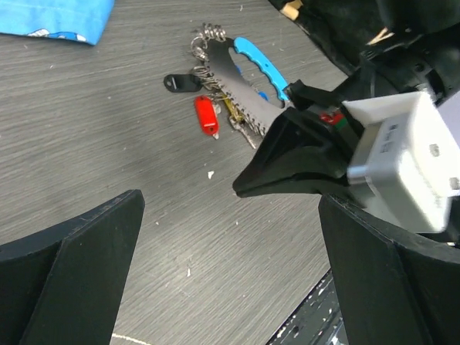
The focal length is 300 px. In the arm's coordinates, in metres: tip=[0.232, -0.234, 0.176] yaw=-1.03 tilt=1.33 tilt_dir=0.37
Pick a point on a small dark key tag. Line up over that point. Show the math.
Small dark key tag: at (175, 82)
Spot straight below the gripper: (127, 237)
Gap right in the image ≈ 0.026 m
Gap up in the image ≈ 0.175 m
Image right, in the arm's axes = (cos(yaw), sin(yaw)) = (cos(-1.03), sin(-1.03)) = (0.515, -0.857)
Image up, in the arm's axes = (-sin(yaw), cos(yaw)) = (0.857, 0.515)
Move = gap right × image right + gap up × image up = 0.026 × (0.515, -0.857) + 0.175 × (0.857, 0.515) = (0.163, 0.068) m
Target = tip + move = (0.232, -0.234) + (0.163, 0.068) = (0.395, -0.166) m
Length of the move = √(0.163² + 0.068²) = 0.177 m
Lined up before moving (within 0.02 m)? 0.177 ≥ 0.02, so no
